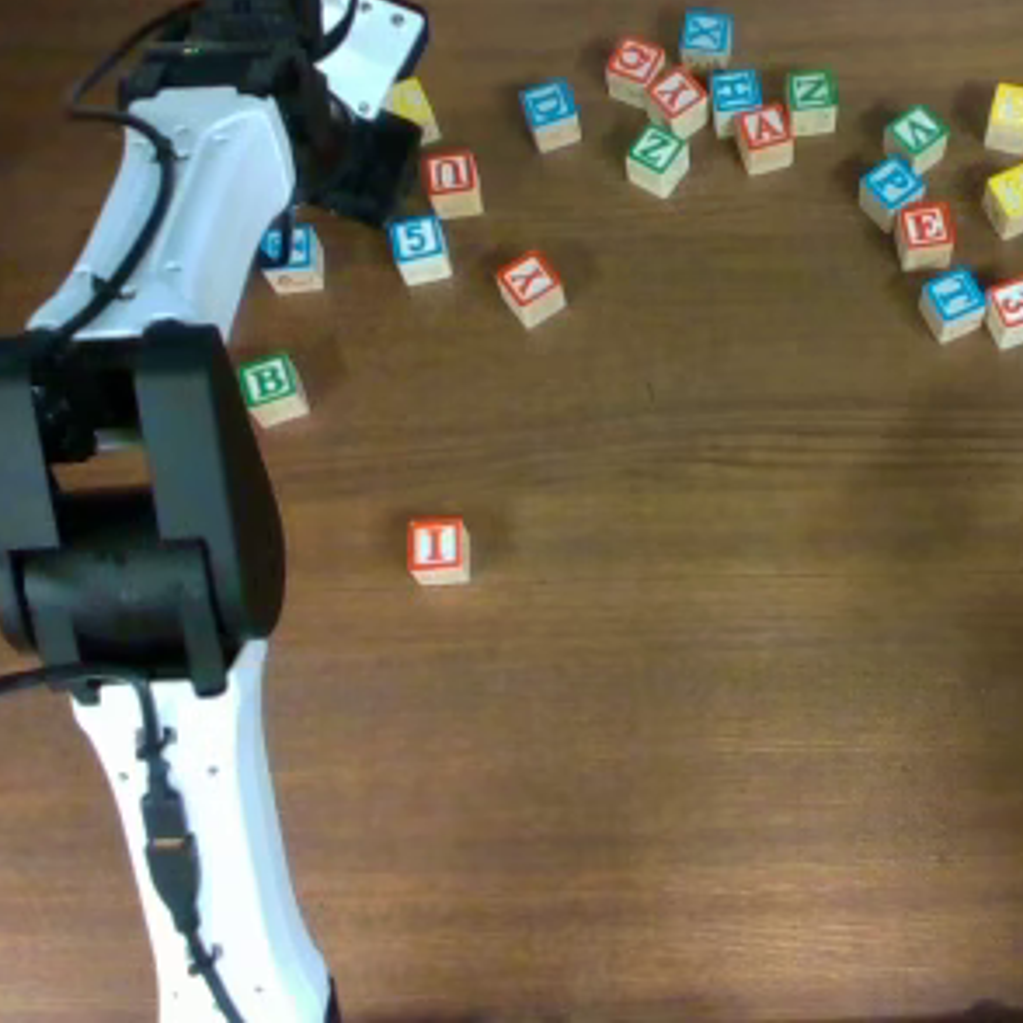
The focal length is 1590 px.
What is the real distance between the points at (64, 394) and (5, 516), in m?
0.050
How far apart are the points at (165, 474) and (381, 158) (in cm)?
37.9
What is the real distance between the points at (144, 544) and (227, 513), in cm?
3.6
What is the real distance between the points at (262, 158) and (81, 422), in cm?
15.5
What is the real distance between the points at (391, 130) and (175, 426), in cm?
38.2
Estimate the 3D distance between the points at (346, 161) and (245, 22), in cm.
10.9
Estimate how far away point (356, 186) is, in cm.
90.7
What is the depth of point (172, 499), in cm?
56.7
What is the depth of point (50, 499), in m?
0.566
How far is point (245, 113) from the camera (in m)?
0.690
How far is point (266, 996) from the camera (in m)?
0.656
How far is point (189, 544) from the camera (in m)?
0.577
